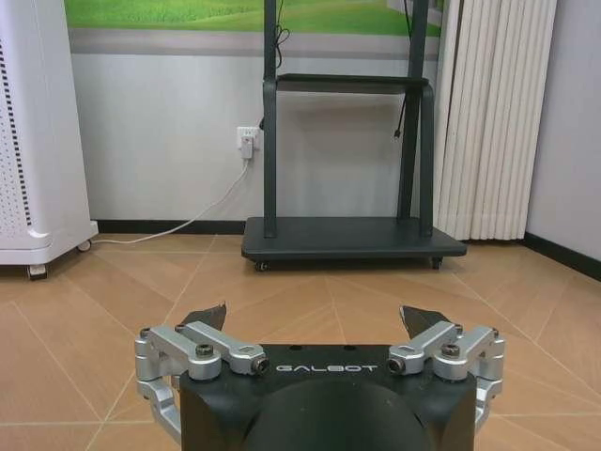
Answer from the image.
Operator: How far does point x=444, y=180 lie from the point of view of this shot?
Robot: approx. 4.4 ft
Operator: What distance is there between point x=91, y=100 and point x=396, y=336?
Robot: approx. 4.4 ft
Operator: How far back is point x=88, y=103 relative to point x=396, y=336, as seen by the camera?
Robot: approx. 1.9 ft
Operator: Please determine how far apart point x=526, y=123 and point x=444, y=180 are.
Robot: approx. 1.1 ft
Operator: How far away does point x=91, y=100 sit from the point where this was shot?
Robot: approx. 4.5 ft
